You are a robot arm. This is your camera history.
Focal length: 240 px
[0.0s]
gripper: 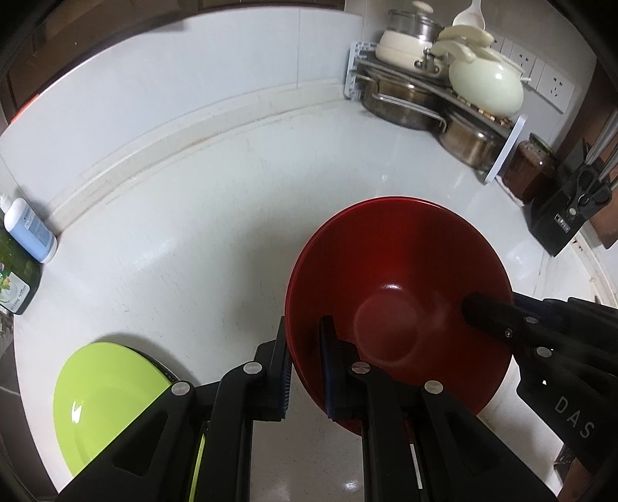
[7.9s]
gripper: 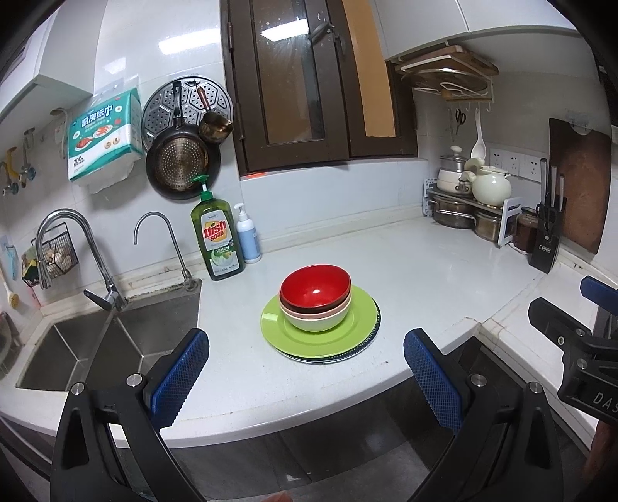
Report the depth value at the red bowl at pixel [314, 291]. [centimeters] 40.9
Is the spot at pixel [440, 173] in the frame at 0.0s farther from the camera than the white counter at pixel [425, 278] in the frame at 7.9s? nope
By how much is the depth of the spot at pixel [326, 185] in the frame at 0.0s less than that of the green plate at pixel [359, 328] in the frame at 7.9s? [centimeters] 7.7
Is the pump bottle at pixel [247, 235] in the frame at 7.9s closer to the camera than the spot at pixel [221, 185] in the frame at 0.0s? nope
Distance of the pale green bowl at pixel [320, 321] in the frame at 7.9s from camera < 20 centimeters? nope
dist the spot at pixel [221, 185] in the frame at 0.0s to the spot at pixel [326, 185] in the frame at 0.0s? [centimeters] 13.0
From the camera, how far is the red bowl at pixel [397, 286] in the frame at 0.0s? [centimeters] 13.5
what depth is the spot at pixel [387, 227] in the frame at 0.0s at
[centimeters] 11.6
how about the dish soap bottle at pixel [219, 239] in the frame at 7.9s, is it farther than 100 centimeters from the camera nope
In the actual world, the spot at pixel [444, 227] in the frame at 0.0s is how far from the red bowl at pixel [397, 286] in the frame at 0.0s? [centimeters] 4.6
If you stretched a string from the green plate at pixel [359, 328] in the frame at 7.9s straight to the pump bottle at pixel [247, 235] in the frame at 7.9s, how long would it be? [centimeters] 38.2
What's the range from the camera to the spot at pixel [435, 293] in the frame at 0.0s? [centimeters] 12.3
